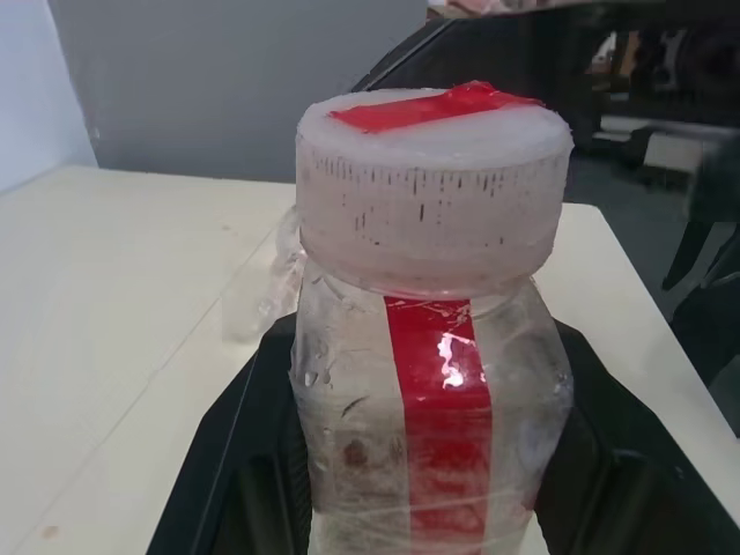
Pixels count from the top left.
**relative to the bottle at (430, 375), is the white cap at (441, 208) down or up in the photo**
Up.

**Looking at this image, is the white cap at (441, 208) too wide for a gripper whose fingers open to 1.1cm?**
Yep.

**Should the red label strip at (445, 393) go down or up in the frame in order to reach the white cap at (441, 208)?**
Up.

